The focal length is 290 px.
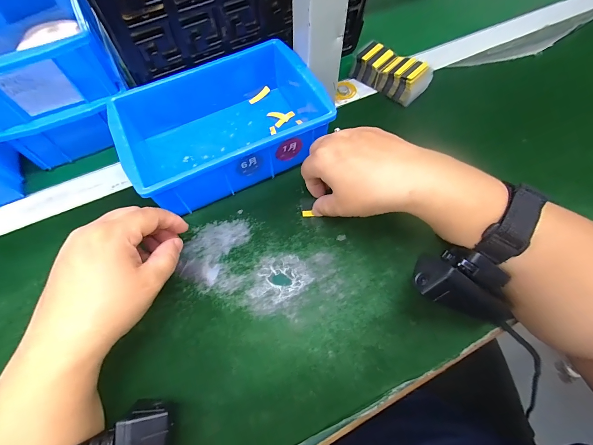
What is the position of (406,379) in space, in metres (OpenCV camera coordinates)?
(0.086, 0.123, 0.230)

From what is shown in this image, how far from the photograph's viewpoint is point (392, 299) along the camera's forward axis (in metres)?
0.260

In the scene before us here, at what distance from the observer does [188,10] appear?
0.273m

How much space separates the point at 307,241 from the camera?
287 millimetres

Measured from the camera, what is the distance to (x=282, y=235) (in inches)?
11.50

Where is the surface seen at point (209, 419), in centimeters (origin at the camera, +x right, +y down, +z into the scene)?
(-6.5, 14.8, 22.1)

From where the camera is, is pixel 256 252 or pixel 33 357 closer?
pixel 33 357

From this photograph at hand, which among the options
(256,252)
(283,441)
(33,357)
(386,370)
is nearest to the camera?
(33,357)

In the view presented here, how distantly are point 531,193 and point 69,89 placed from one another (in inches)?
15.66

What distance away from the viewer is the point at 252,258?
0.921ft

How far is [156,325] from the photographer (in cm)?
25.0

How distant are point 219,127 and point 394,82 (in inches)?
8.78

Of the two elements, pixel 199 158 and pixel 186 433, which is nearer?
pixel 186 433

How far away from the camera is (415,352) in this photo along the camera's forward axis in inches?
9.43

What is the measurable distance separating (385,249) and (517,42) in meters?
0.390

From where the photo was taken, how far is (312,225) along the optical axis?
0.295 m

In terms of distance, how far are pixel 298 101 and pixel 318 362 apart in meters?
0.290

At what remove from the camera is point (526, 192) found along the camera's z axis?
0.196m

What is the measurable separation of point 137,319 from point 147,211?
77 millimetres

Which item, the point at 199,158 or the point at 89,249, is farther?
the point at 199,158

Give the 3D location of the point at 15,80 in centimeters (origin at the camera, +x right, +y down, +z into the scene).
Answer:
(-24.4, -12.4, 25.4)

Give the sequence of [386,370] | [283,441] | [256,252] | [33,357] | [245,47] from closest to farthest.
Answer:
[33,357], [283,441], [386,370], [256,252], [245,47]

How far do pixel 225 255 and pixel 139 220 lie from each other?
90mm
